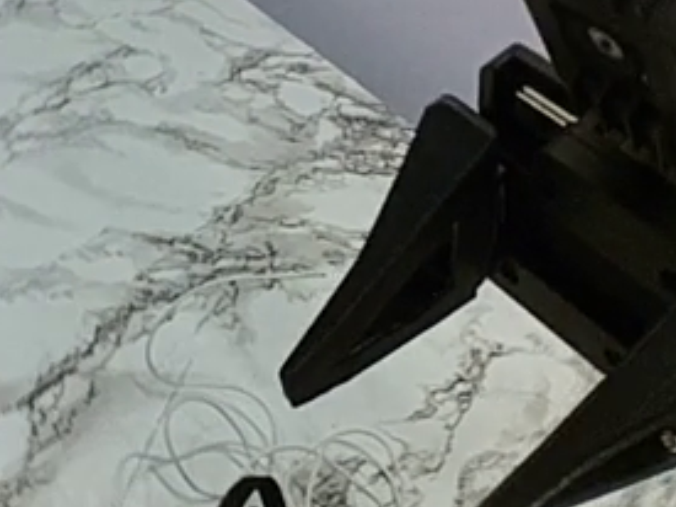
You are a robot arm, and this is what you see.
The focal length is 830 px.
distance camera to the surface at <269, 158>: 51 centimeters
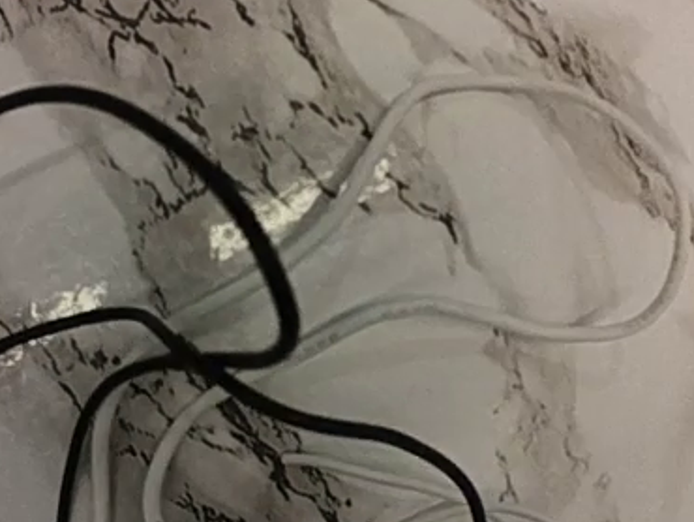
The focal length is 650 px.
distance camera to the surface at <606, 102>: 13 centimeters
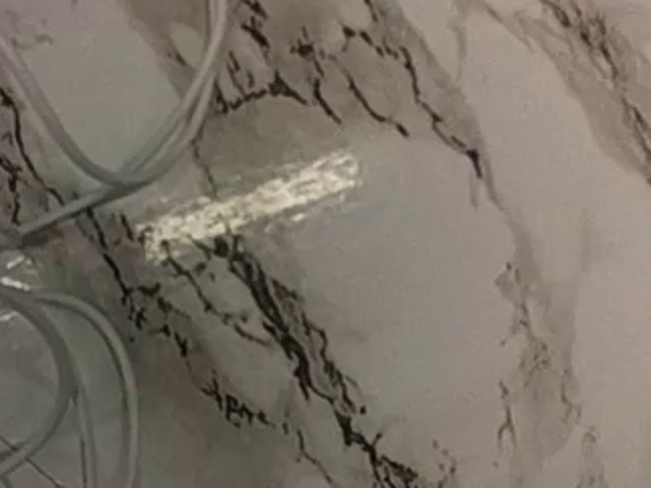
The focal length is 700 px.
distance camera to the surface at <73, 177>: 11 centimeters
